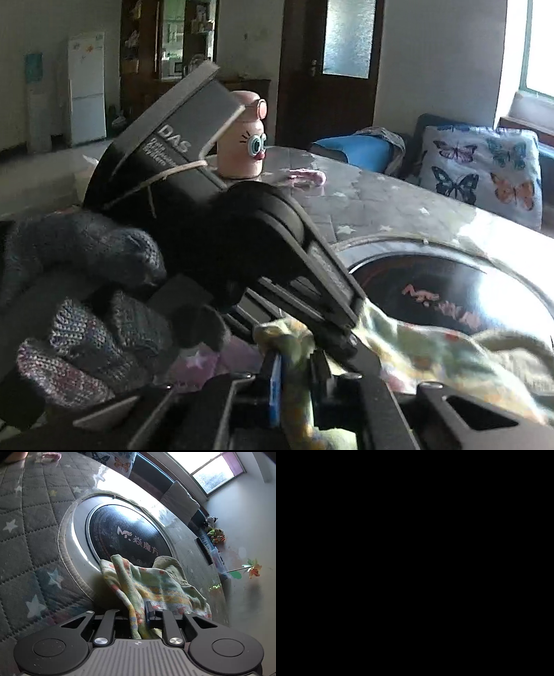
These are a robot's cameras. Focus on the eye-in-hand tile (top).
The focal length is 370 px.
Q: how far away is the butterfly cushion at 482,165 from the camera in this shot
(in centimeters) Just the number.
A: 148.6
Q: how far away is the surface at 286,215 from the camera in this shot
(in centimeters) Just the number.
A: 15.9
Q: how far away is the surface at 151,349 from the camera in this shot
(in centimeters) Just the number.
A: 14.3
